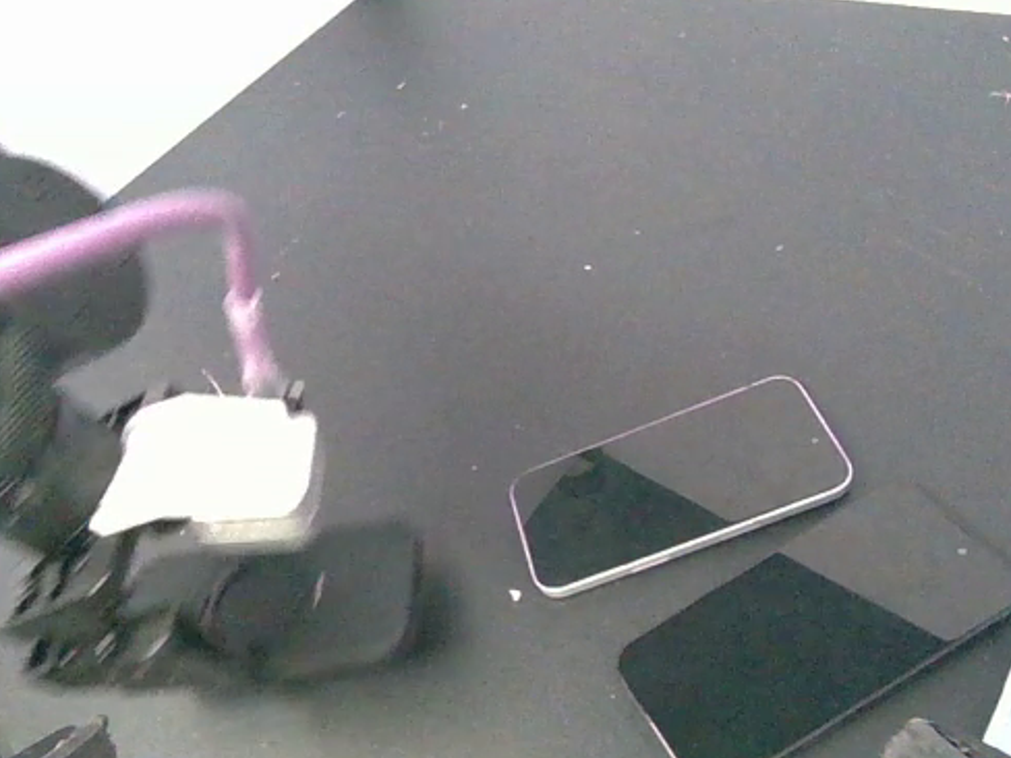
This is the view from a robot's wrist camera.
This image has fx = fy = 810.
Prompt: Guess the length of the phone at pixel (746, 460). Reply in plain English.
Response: I'd say 14.8 cm.

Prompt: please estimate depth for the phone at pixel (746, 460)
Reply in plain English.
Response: Somewhere near 36.9 cm.

